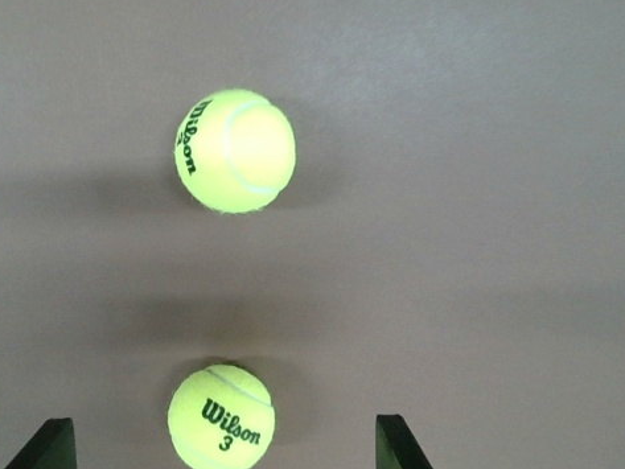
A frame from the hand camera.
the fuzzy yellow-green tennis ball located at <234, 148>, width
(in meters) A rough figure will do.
0.06 m
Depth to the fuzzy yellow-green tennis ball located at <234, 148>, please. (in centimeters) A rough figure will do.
27 cm
